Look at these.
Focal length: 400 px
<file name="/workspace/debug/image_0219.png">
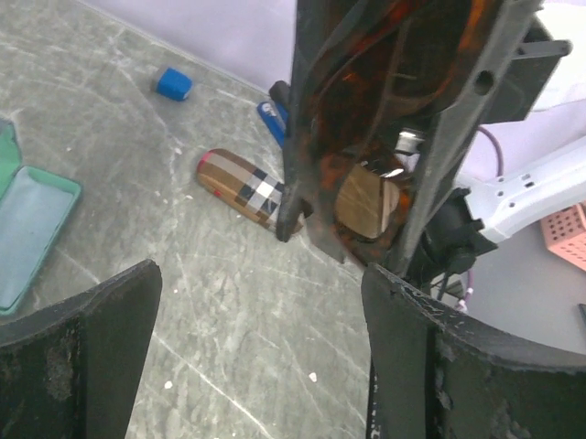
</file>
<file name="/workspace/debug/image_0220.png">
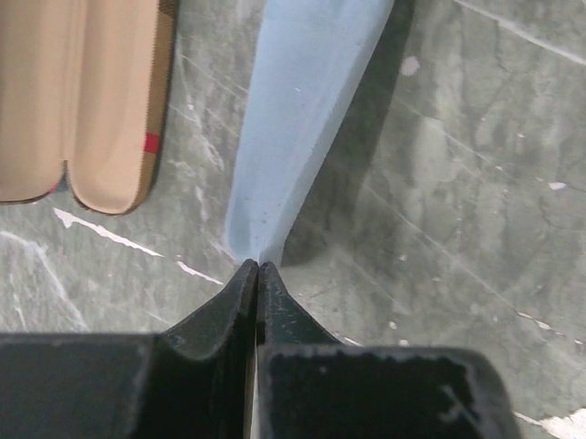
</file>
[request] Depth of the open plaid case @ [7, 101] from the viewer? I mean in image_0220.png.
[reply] 0.202 m
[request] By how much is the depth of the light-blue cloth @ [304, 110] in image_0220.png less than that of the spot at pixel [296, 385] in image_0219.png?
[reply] 0.257 m
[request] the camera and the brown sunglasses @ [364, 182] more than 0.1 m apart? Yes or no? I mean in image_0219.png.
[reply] yes
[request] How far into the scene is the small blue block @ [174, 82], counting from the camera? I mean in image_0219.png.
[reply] 0.569 m
